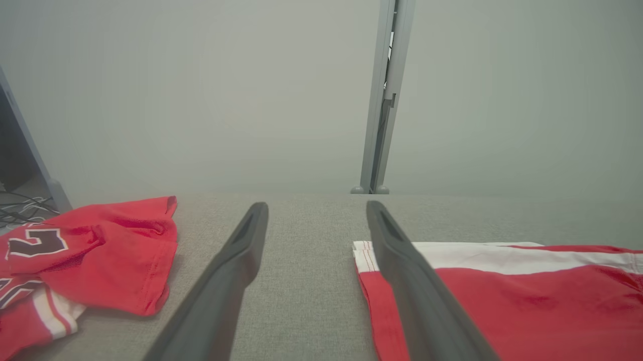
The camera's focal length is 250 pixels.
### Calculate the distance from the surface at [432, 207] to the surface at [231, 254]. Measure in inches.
I'd say 14.8 in.

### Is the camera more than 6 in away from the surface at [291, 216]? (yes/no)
yes

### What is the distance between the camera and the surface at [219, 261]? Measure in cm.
Maybe 7.5 cm.

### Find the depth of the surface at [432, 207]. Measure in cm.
I'd say 39.1 cm.

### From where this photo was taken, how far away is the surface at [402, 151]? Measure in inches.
I'd say 26.9 in.

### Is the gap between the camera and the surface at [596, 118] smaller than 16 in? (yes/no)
no

